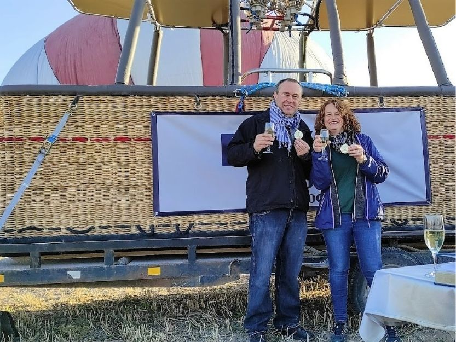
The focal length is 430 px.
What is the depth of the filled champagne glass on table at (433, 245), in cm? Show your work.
Edge pixels: (433, 214), (433, 276)
Actual size ≈ 29.0 cm
Apparent size = 276 - 214 = 62 px
Depth = focal length · actual size / apparent size = 430 · 29.0 / 62 = 201.1 cm
